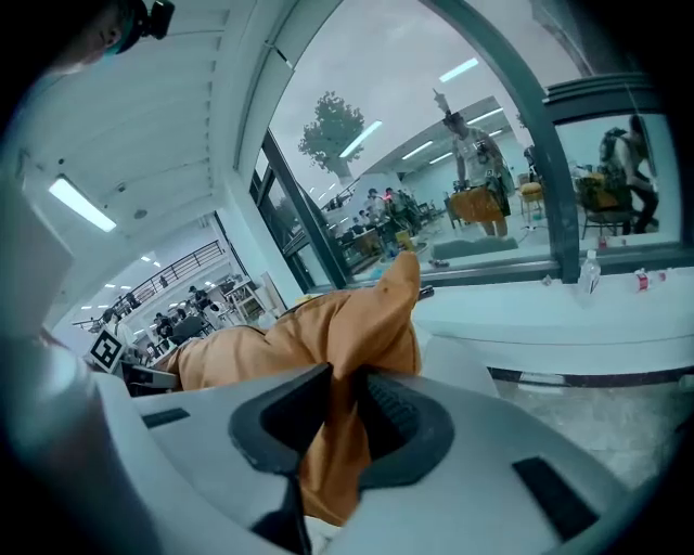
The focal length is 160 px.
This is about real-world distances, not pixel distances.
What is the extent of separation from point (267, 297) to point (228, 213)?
1.749m

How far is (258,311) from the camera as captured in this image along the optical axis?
329.6cm

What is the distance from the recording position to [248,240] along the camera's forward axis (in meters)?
2.166

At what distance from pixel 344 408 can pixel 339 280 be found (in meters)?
1.551

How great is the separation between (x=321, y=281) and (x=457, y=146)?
196.5 cm

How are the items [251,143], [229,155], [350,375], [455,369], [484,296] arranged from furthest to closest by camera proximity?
[229,155], [251,143], [484,296], [455,369], [350,375]

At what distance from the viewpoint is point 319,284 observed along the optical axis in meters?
2.286

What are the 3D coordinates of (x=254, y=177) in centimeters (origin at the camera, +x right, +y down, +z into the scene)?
(-114.6, -132.7, 164.8)

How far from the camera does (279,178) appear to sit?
134.7 centimetres

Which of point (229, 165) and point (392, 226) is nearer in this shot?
point (392, 226)

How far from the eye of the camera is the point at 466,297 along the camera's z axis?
26.66 inches

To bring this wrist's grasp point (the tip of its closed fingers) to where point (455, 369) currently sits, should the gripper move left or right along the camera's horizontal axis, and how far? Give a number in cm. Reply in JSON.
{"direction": "right", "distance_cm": 32.9}

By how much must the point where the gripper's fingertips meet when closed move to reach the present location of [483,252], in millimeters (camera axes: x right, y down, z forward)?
(740, -229, 621)

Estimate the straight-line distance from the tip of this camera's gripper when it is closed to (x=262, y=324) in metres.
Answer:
2.481

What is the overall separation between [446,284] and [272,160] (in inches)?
70.94

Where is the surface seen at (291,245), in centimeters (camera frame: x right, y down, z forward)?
(-70.4, -49.0, 196.2)

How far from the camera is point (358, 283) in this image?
1.521m

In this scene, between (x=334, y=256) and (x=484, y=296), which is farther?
(x=334, y=256)

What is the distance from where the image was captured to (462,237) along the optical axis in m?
0.774

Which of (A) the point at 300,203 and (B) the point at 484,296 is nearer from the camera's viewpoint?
(B) the point at 484,296

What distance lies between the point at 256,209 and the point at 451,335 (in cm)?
251.8

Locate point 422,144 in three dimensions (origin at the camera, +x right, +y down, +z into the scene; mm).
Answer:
(373, -696, 624)

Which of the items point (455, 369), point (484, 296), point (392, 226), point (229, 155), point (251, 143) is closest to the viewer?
point (455, 369)

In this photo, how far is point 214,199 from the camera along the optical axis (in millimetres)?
2375

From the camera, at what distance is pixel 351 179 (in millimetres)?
1031

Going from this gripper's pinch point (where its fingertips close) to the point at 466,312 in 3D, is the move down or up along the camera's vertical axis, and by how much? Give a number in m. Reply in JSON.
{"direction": "down", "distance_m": 0.067}

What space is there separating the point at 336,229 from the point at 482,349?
133.0 cm
